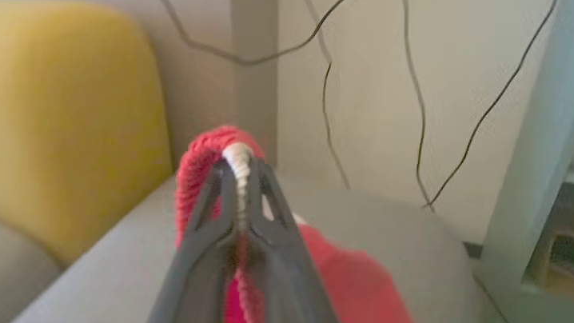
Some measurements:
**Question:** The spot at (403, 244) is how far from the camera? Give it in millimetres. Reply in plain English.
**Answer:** The z-distance from the camera to the spot at (403, 244) is 596 mm.

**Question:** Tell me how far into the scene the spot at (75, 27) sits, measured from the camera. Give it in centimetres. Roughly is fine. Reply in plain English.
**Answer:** From where the picture was taken, the spot at (75, 27) is about 54 cm away.

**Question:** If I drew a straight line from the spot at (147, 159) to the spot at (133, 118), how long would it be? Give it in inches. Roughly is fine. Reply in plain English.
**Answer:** The straight-line distance between the spot at (147, 159) and the spot at (133, 118) is 4 in.

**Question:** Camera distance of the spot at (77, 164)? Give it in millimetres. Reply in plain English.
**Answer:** Looking through the camera, the spot at (77, 164) is about 605 mm away.

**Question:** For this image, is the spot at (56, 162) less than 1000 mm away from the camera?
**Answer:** yep

